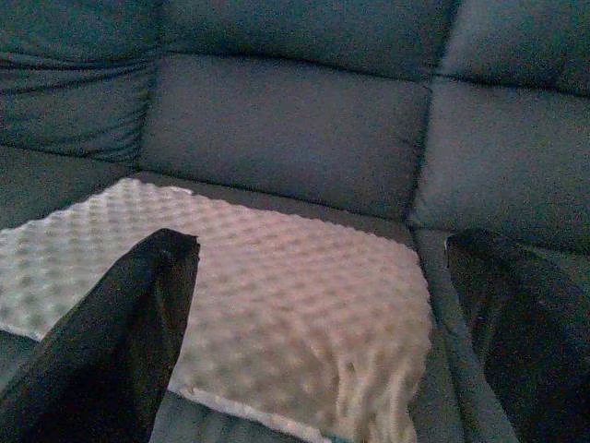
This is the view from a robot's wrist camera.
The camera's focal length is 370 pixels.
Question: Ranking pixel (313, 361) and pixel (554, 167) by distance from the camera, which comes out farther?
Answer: pixel (554, 167)

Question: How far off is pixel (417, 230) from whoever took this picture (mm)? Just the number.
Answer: 644

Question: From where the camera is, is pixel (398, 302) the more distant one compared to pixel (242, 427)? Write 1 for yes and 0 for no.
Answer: 1

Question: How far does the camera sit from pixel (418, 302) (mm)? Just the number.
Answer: 368

